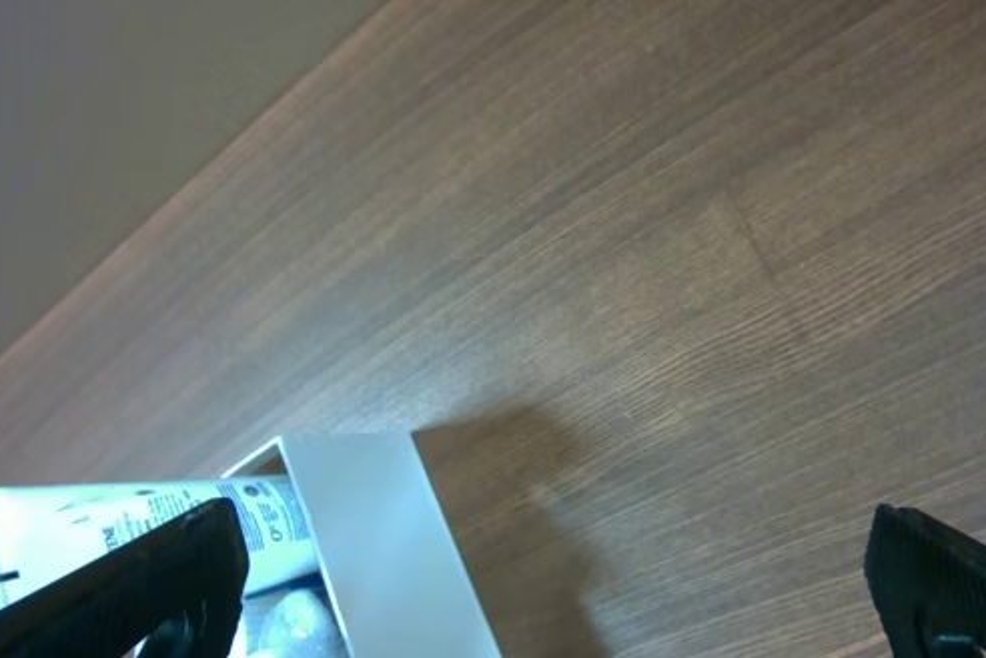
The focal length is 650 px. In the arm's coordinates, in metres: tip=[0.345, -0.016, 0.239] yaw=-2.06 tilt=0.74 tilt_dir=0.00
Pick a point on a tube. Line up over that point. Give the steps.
Tube: at (39, 530)
Where the gripper would land: (776, 464)
Gap right in the image: about -0.239 m
Gap up in the image: about -0.023 m
Image right, in the arm's axes = (cos(yaw), sin(yaw)) = (cos(-2.06), sin(-2.06)) = (-0.470, -0.883)
Image up, in the arm's axes = (-sin(yaw), cos(yaw)) = (0.883, -0.470)
Move = gap right * image right + gap up * image up = -0.239 * (-0.470, -0.883) + (-0.023) * (0.883, -0.470) = (0.092, 0.222) m
Goal = tip + move = (0.345, -0.016) + (0.092, 0.222) = (0.437, 0.206) m
Length of the move = sqrt(0.092^2 + 0.222^2) = 0.240 m
Already lined up (within 0.02 m)? 0.240 >= 0.02, so no
